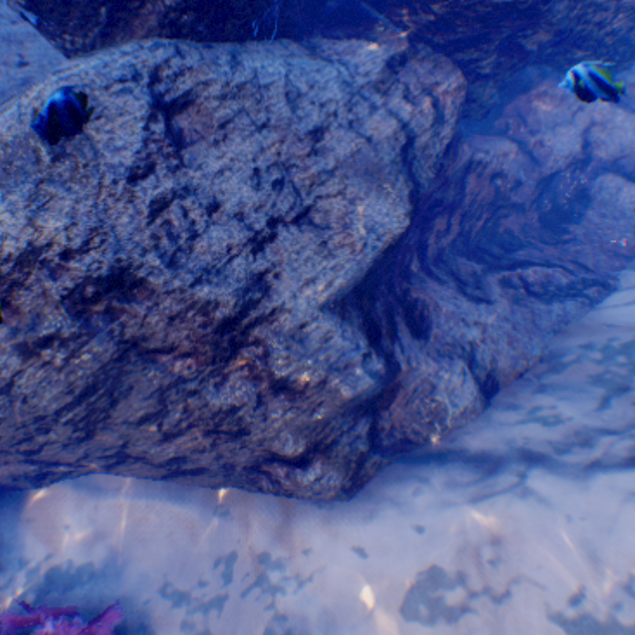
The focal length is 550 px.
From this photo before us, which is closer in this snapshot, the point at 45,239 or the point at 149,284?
the point at 45,239

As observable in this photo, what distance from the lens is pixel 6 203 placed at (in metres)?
3.26

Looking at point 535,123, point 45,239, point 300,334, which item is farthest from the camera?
point 535,123

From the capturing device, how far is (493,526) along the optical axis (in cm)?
424

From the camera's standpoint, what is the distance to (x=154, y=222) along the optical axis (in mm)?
3560

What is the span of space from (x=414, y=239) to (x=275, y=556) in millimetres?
3204

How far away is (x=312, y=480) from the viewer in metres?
4.75

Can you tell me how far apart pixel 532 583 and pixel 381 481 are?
1.39 meters

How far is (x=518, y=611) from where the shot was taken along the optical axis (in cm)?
378

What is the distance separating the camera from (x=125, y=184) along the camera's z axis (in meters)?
3.41

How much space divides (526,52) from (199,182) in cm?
372

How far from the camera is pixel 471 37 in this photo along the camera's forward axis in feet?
16.6

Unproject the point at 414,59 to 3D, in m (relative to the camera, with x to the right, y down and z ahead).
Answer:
(0.88, -2.39, 5.00)

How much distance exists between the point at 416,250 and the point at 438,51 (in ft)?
6.42

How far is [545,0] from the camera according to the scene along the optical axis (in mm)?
4738

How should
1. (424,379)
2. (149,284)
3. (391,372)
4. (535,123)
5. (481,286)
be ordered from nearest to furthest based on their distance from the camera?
(149,284), (391,372), (424,379), (481,286), (535,123)

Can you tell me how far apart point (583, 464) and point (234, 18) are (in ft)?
13.2

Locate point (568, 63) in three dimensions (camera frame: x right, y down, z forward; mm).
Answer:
(2658, -2769, 6079)

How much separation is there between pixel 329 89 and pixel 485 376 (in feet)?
9.39

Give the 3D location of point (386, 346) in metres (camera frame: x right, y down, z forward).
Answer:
(0.52, 0.20, 4.73)

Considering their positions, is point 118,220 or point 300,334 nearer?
point 118,220

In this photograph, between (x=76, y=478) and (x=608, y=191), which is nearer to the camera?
(x=76, y=478)

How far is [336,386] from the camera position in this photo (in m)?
4.45
